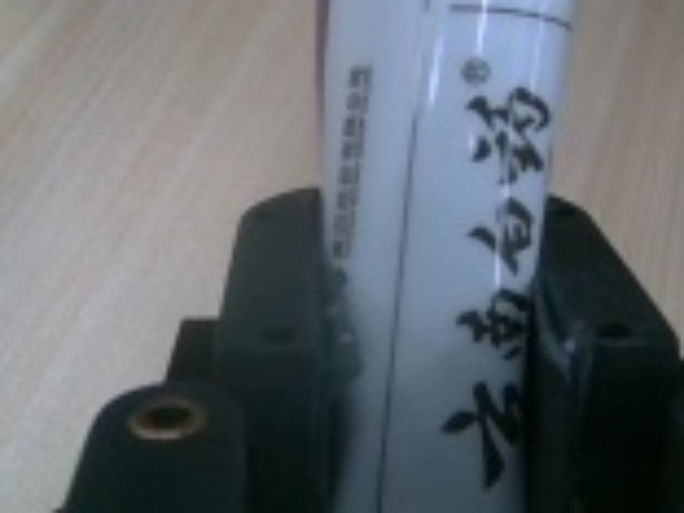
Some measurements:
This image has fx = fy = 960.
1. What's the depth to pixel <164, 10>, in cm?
About 21.0 cm.
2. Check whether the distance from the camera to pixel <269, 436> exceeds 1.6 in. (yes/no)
Yes.
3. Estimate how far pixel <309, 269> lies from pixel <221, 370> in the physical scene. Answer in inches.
About 0.6 in.
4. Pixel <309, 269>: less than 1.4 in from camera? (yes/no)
No.
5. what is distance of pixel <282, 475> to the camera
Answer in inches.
About 3.1 in.
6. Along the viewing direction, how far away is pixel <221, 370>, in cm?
About 7.7 cm.
